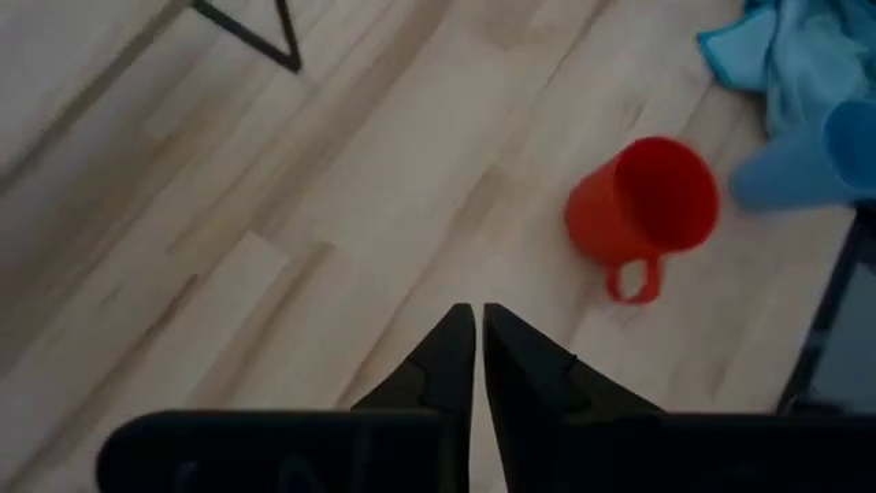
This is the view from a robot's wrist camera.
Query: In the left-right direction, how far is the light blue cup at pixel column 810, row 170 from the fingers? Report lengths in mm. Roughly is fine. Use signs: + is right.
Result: 278
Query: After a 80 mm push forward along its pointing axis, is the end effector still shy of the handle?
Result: yes
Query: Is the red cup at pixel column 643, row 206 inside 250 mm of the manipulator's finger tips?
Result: no
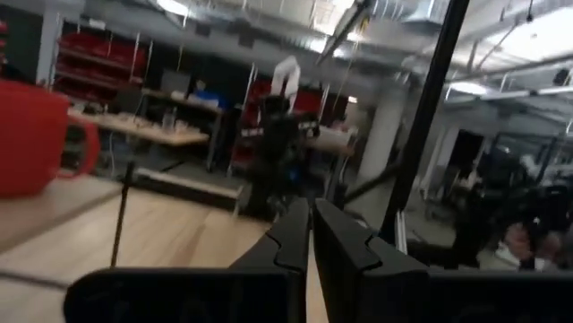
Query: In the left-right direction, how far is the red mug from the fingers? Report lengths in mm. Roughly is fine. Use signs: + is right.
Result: -222
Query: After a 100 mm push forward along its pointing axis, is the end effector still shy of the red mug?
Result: yes
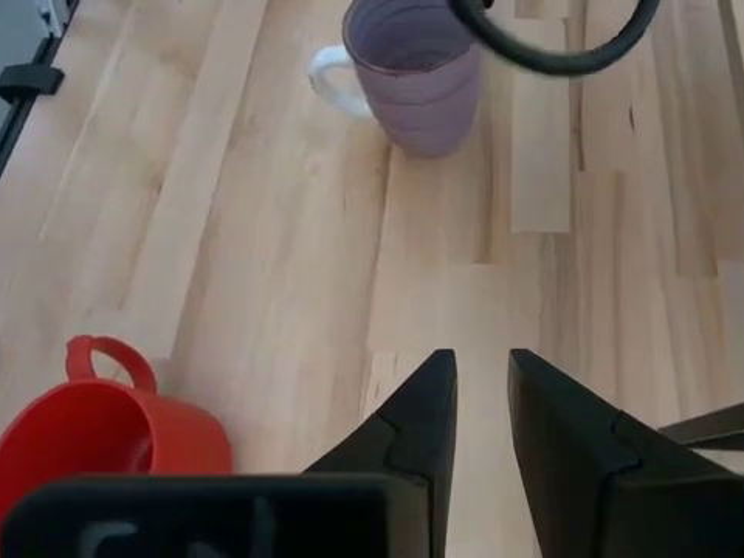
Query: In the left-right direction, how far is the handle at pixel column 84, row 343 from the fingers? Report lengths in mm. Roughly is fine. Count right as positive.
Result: -204
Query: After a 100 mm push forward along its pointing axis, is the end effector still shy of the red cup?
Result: yes
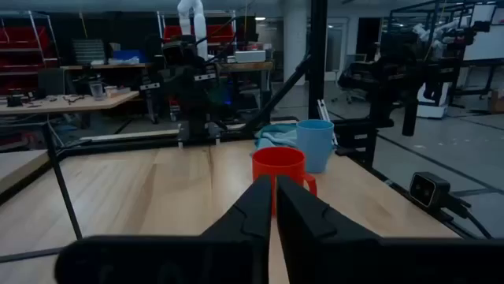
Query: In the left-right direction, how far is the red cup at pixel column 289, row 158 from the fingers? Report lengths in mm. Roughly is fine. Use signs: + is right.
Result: 51
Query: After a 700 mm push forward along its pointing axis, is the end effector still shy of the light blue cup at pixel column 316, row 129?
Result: no
